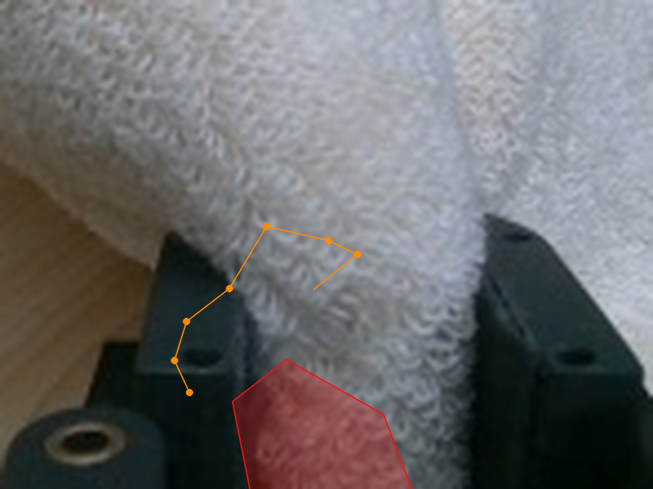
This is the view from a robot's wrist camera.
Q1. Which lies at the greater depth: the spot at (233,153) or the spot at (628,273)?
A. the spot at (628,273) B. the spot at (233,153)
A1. A.

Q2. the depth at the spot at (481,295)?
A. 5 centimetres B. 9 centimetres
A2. B.

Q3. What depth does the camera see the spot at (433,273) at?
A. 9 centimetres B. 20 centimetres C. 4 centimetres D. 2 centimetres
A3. A.

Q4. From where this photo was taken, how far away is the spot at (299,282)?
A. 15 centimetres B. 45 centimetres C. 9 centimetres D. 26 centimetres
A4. C.

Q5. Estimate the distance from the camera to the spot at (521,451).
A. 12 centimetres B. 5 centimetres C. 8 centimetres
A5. C.

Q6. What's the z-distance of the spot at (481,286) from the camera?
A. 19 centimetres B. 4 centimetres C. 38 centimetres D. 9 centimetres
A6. D.

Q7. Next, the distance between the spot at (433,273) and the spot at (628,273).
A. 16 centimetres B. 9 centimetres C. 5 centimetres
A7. C.

